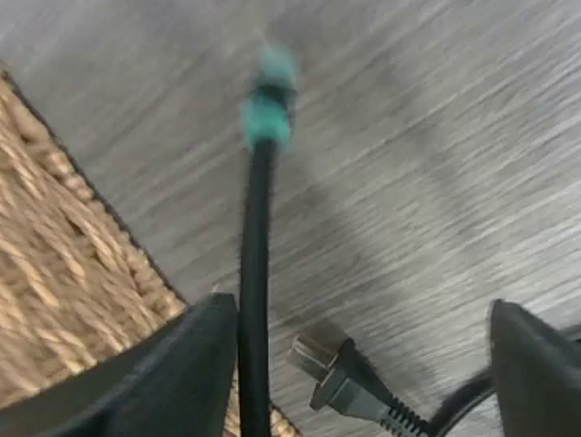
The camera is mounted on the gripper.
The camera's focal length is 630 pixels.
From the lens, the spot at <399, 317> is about two hundred fifteen millimetres away.
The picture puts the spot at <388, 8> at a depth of one hundred seventy-seven millimetres.
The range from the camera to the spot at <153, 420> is ninety-one millimetres.
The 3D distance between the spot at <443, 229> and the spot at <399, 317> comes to thirty-eight millimetres.
